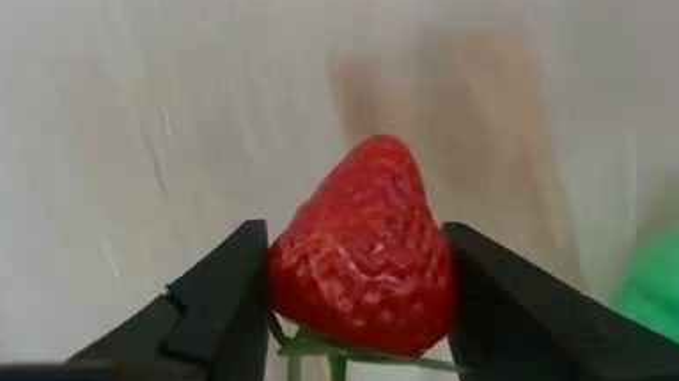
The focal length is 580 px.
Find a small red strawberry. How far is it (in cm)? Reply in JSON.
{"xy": [360, 259], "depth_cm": 8.8}
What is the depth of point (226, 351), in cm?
6.6
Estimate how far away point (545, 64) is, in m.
0.133
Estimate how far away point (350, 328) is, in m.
0.088
